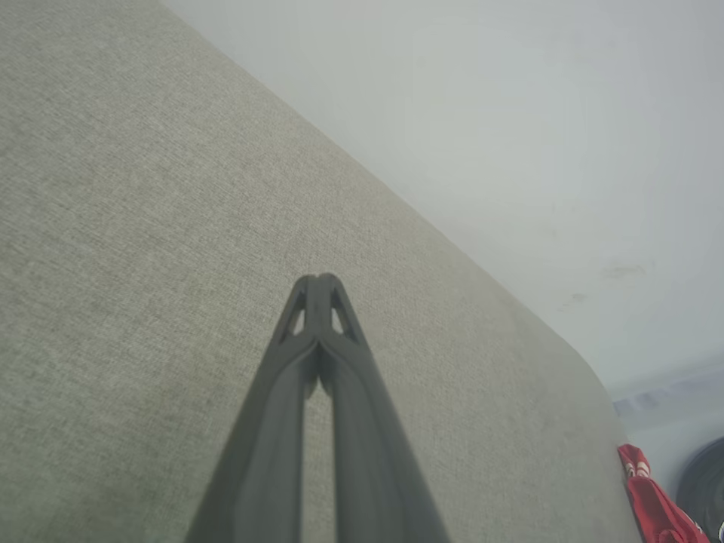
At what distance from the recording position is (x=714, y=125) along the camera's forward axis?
57.7 cm

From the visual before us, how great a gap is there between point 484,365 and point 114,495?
0.302 meters

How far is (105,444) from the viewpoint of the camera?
0.429ft

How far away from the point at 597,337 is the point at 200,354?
1002 mm

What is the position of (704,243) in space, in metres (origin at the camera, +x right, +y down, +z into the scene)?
(0.650, -0.054, 0.722)

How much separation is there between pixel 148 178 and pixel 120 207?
0.096 ft

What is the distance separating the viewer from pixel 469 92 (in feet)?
1.836

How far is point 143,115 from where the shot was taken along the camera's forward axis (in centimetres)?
22.2

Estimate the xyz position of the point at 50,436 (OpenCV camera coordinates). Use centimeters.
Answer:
(-11.0, 5.9, 12.0)

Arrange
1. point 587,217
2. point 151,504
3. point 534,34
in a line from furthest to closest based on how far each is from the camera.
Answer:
point 587,217 → point 534,34 → point 151,504

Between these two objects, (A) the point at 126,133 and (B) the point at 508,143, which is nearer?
(A) the point at 126,133

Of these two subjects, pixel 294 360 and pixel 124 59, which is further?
pixel 124 59

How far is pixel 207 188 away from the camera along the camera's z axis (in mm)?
226

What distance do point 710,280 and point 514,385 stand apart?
70.1cm

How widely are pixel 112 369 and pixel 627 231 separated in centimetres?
84.1

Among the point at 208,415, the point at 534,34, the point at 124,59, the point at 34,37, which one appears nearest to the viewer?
the point at 208,415

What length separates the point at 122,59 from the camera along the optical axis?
23.7 centimetres

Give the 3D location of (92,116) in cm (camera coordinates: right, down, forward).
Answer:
(-15.5, -8.9, 19.4)

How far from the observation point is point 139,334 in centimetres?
15.6

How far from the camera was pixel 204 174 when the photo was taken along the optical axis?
23.1 cm

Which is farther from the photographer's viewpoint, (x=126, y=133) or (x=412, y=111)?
(x=412, y=111)

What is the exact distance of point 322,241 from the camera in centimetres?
27.9

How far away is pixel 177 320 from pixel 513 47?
0.570 m
